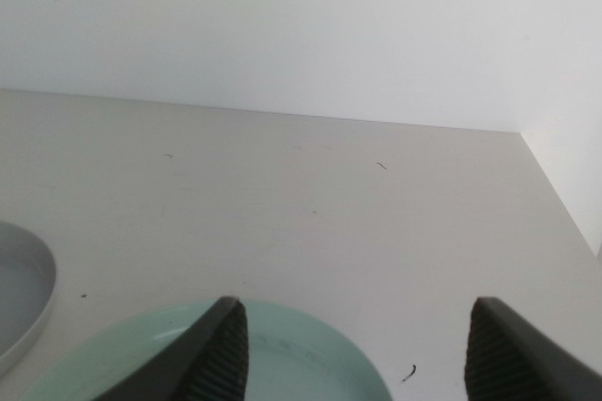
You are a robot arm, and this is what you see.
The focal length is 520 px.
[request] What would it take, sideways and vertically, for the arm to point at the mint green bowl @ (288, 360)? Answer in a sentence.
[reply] That's 0.034 meters to the left and 0.130 meters down.
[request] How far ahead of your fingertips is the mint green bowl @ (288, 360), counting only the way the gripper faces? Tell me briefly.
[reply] Roughly 0.156 meters ahead of the tips.
